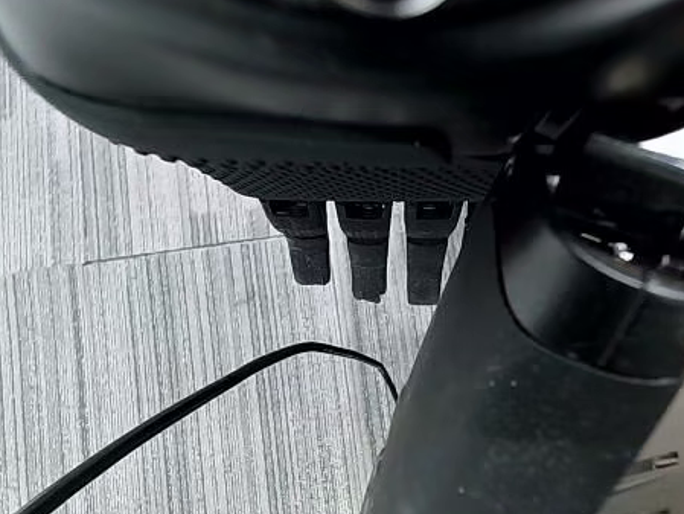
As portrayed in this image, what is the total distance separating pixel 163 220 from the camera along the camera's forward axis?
24.28 inches

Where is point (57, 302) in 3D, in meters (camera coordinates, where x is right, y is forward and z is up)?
(-0.349, 0.629, -0.059)

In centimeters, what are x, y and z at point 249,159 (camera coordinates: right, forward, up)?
(-1.3, 7.1, 1.4)

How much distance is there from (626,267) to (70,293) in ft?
2.25

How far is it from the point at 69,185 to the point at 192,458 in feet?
1.24

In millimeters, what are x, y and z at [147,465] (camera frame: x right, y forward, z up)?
(-228, 571, -248)

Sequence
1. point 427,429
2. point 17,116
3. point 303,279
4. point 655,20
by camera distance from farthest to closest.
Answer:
point 17,116, point 303,279, point 427,429, point 655,20

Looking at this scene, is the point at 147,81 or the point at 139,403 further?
the point at 139,403

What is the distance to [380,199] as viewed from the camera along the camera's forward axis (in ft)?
0.29

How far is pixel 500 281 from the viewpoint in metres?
0.06

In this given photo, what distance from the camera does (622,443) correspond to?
0.06 meters

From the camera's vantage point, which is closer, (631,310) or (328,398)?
(631,310)

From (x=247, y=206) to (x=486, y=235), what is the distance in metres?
0.56

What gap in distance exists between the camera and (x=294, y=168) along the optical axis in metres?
0.08

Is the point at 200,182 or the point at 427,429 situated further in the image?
the point at 200,182

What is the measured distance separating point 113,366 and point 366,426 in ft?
1.04

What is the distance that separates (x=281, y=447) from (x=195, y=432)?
104mm

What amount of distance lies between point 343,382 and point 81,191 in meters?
0.41

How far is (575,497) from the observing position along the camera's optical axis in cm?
6.4

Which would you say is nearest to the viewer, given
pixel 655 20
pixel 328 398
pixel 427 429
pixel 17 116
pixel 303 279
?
pixel 655 20

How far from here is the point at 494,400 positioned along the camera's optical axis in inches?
2.41

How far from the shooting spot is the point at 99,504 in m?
0.58

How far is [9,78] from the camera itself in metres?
0.70
